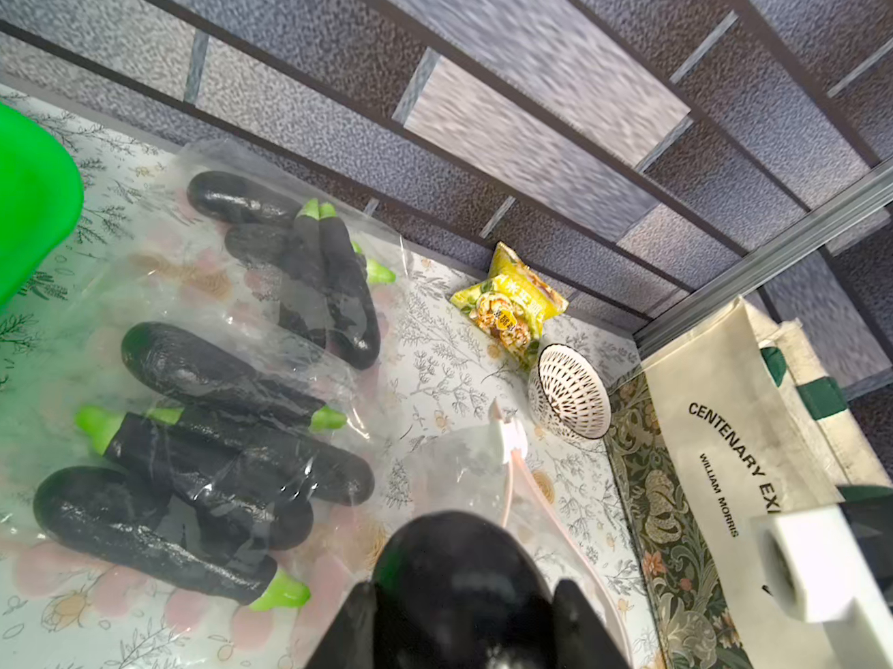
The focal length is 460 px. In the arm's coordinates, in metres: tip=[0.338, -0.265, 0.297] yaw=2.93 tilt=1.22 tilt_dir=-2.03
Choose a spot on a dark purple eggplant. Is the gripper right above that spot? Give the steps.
Dark purple eggplant: pixel (459, 608)
Going straight down, the gripper lands at: (459, 600)
Gap right in the image ~ -0.006 m
Gap up in the image ~ -0.003 m
Image right, in the arm's axes = (cos(yaw), sin(yaw)) = (cos(2.93), sin(2.93)) = (-0.978, 0.210)
Image up, in the arm's axes = (-sin(yaw), cos(yaw)) = (-0.210, -0.978)
Move = gap right * image right + gap up * image up = -0.006 * (-0.978, 0.210) + (-0.003) * (-0.210, -0.978) = (0.006, 0.002) m
Goal = tip + move = (0.338, -0.265) + (0.006, 0.002) = (0.344, -0.263) m
Distance to move = sqrt(0.006**2 + 0.002**2) = 0.006 m
Lined up (within 0.02 m)? 0.006 < 0.02, so yes
